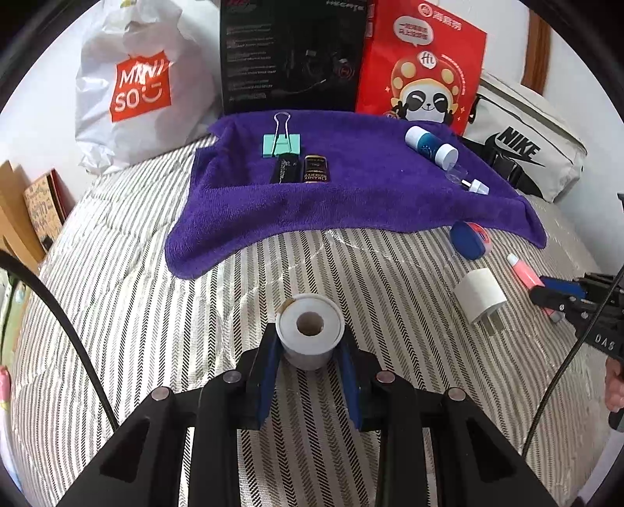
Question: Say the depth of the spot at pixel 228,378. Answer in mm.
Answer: Around 76 mm.

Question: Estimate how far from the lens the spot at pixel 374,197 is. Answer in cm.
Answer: About 15.9 cm from the camera.

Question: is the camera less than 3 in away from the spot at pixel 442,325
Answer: No

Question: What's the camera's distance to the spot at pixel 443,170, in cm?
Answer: Looks like 26.0 cm.

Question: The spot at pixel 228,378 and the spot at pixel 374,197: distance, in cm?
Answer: Straight line: 14.4 cm.

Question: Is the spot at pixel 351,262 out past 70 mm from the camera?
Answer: Yes

